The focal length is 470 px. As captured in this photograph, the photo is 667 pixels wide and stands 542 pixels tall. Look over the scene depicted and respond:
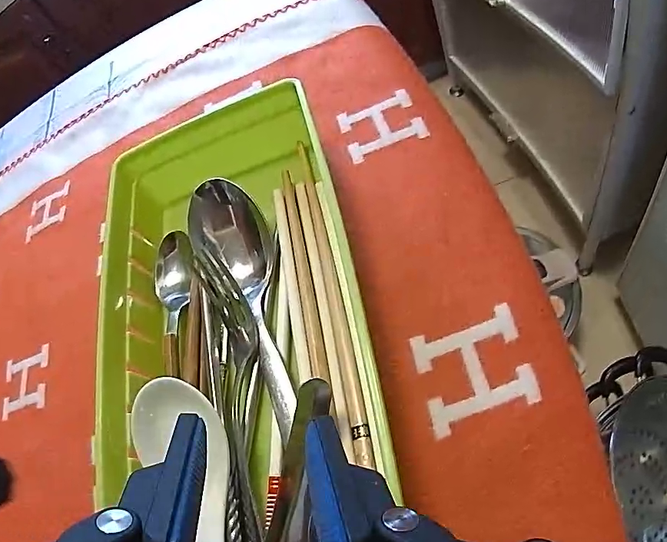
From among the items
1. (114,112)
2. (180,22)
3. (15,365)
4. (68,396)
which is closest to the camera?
(68,396)

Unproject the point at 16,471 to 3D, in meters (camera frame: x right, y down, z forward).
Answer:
(-0.195, 0.124, 0.226)

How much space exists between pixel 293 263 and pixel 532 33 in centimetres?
66.7

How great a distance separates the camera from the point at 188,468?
3.56 inches

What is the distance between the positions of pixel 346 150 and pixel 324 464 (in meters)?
0.20

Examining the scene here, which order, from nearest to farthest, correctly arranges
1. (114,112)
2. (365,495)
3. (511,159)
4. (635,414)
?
(365,495) → (114,112) → (635,414) → (511,159)

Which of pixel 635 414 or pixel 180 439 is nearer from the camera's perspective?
pixel 180 439

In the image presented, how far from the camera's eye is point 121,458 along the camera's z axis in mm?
173

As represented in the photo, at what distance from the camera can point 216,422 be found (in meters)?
0.17

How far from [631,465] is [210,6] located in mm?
729

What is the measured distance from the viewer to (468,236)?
0.721 feet

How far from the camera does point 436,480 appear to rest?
17.1cm

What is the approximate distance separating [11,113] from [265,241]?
982 mm

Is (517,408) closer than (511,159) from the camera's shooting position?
Yes

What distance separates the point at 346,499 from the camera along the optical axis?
8.4cm

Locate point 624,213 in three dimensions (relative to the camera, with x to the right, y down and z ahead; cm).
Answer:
(52.0, -11.1, 71.9)

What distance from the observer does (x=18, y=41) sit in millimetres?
728

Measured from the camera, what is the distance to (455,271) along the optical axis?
21.3cm

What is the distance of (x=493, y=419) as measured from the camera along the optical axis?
6.97 inches

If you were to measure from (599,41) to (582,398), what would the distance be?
1.756 feet

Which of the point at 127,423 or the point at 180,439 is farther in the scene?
the point at 127,423

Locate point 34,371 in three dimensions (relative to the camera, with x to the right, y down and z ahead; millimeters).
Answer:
(-194, 64, 259)

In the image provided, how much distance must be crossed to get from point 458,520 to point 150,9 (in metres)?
1.00
